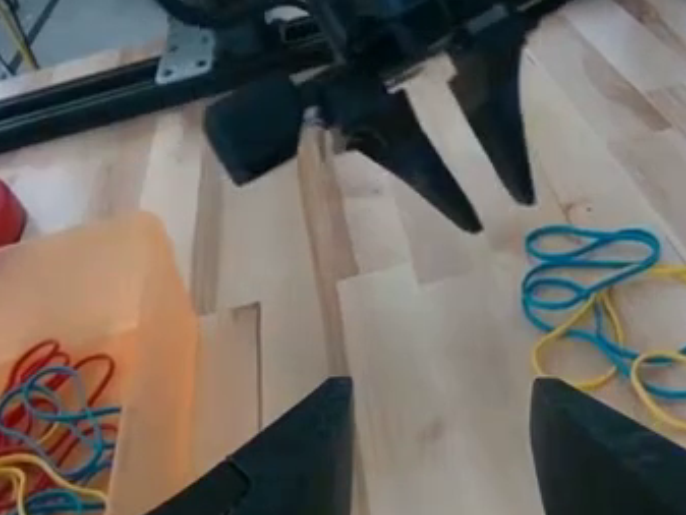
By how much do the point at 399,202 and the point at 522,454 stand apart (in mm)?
189

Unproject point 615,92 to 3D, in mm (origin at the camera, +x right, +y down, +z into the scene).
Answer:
(184, -111, 439)

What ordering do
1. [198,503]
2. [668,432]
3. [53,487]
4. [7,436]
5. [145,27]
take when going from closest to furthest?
[198,503], [668,432], [53,487], [7,436], [145,27]

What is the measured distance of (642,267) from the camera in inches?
12.35

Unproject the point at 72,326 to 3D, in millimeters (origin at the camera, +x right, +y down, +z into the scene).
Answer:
(-150, 39, 375)

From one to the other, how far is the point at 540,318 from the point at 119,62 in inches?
20.79

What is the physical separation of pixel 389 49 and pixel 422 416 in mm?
155

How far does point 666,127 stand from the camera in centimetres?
39.7

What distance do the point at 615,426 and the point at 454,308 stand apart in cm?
24.7

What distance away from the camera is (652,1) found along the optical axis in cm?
52.4

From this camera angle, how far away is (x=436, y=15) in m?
0.269

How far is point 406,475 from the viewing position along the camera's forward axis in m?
0.266

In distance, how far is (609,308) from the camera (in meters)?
0.301

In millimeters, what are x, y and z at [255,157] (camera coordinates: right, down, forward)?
(-33, -38, 257)

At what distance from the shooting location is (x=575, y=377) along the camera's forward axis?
28.0 centimetres

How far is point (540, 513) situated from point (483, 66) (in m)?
0.180

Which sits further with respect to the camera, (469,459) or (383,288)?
(383,288)

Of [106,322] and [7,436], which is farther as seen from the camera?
[106,322]

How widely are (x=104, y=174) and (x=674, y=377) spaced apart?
0.429 m

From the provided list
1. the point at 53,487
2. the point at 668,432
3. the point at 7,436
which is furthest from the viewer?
the point at 7,436

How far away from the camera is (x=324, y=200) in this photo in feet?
1.401

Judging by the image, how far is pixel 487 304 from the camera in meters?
0.325

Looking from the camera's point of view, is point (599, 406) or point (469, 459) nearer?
point (599, 406)
